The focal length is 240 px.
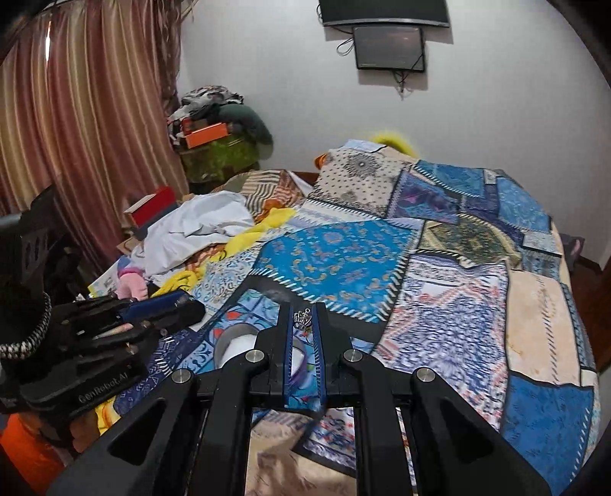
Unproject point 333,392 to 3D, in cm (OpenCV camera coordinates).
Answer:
(1.2, 4.5, 6.6)

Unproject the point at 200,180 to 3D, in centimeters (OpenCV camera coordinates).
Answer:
(-73.0, -54.2, 160.8)

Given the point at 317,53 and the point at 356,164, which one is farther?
the point at 317,53

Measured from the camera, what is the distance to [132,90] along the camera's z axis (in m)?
1.111

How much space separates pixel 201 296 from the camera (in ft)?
1.261

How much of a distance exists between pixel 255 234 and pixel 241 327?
1.030ft

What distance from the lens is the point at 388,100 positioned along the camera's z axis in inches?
43.70

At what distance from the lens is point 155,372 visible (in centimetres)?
25.1

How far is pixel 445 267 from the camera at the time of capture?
0.302 m

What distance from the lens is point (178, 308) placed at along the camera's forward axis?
144 mm

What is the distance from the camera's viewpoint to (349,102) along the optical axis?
123.0cm

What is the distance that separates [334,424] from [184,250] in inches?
26.79

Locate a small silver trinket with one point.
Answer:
(303, 319)

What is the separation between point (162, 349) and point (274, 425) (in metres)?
0.227

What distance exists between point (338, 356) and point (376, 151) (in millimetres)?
737

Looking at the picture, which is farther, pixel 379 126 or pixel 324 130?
pixel 324 130

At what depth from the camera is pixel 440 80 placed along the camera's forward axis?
0.862m

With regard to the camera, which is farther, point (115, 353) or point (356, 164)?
point (356, 164)
